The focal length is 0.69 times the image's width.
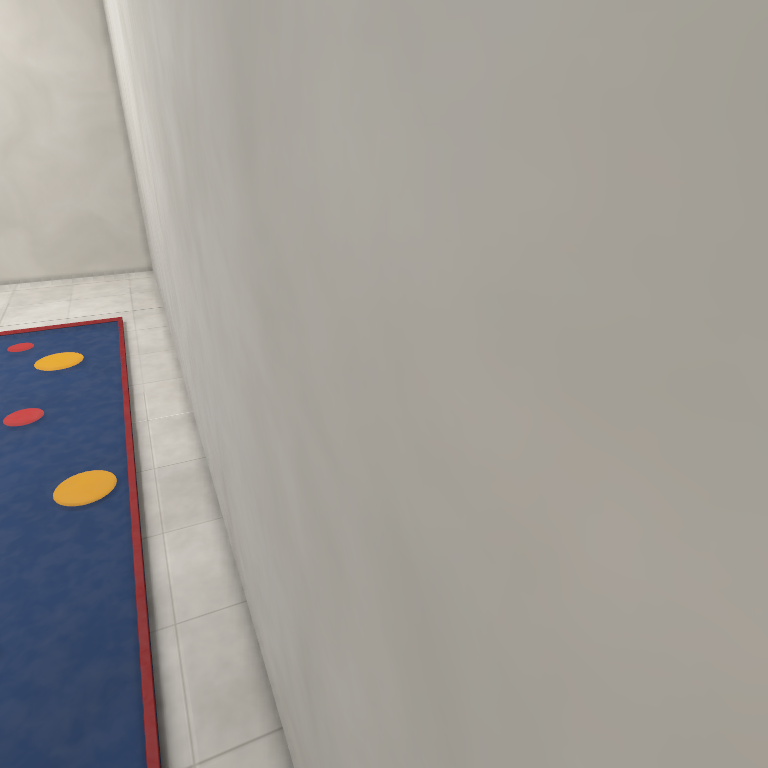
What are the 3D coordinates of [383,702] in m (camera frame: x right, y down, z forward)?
(0.000, 0.191, 0.323)

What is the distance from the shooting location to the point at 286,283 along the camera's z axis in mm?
353

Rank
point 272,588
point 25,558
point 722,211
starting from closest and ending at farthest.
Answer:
point 722,211 < point 272,588 < point 25,558

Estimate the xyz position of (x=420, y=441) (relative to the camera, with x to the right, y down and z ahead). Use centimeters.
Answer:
(1.4, 2.2, 20.7)

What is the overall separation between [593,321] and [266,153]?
285mm

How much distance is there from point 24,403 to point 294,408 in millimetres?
1949

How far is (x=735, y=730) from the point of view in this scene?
0.10 meters

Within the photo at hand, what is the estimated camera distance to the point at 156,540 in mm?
1362

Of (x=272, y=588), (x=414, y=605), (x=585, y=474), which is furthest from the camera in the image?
(x=272, y=588)

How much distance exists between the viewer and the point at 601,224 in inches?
4.28

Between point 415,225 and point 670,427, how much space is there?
0.11 m

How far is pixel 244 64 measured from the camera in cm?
34.9

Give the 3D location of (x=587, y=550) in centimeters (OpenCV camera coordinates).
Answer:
(4.9, 4.0, 13.1)

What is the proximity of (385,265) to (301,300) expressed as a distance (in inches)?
5.12

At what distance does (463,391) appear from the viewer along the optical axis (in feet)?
0.56

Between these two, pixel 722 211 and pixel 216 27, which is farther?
pixel 216 27

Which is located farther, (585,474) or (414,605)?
(414,605)

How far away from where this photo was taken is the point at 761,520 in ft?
0.29

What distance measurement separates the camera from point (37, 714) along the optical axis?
956 millimetres

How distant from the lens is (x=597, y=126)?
0.10 meters

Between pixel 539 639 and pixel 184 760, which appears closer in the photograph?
pixel 539 639

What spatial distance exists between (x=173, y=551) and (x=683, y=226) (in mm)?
1431

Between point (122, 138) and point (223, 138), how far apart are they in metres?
3.22
